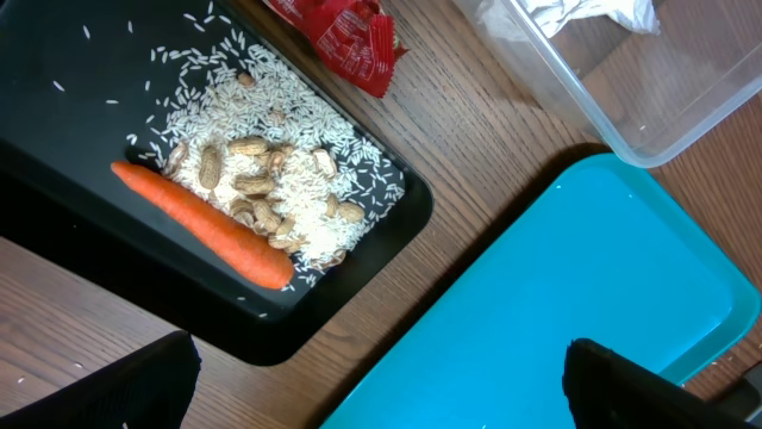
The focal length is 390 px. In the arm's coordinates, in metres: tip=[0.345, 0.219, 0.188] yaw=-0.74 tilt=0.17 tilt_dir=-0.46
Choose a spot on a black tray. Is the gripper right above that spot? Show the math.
Black tray: pixel (64, 219)
Where the gripper would land: (338, 155)
Offset right in the picture ≈ -0.181 m
Offset up in the picture ≈ -0.037 m
Picture right, in the arm's axes = (cos(yaw), sin(yaw)) = (cos(-0.74), sin(-0.74)) = (0.738, -0.674)
Picture up, in the arm's axes = (-sin(yaw), cos(yaw)) = (0.674, 0.738)
Move = offset right * picture right + offset up * picture up = -0.181 * (0.738, -0.674) + (-0.037) * (0.674, 0.738) = (-0.159, 0.095) m
Target = tip + move = (0.345, 0.219) + (-0.159, 0.095) = (0.186, 0.314) m
Distance to move = sqrt((-0.159)^2 + 0.095^2) = 0.185 m
Lined up (within 0.02 m)? 0.185 >= 0.02, so no
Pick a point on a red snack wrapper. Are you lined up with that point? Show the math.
Red snack wrapper: pixel (348, 28)
Where the gripper would land: (338, 155)
Offset right in the picture ≈ 0.007 m
Offset up in the picture ≈ 0.078 m
Picture right, in the arm's axes = (cos(yaw), sin(yaw)) = (cos(-0.74), sin(-0.74)) = (0.738, -0.674)
Picture up, in the arm's axes = (-sin(yaw), cos(yaw)) = (0.674, 0.738)
Move = offset right * picture right + offset up * picture up = 0.007 * (0.738, -0.674) + 0.078 * (0.674, 0.738) = (0.058, 0.053) m
Target = tip + move = (0.345, 0.219) + (0.058, 0.053) = (0.403, 0.272) m
Distance to move = sqrt(0.058^2 + 0.053^2) = 0.079 m
Lined up (within 0.02 m)? 0.079 >= 0.02, so no
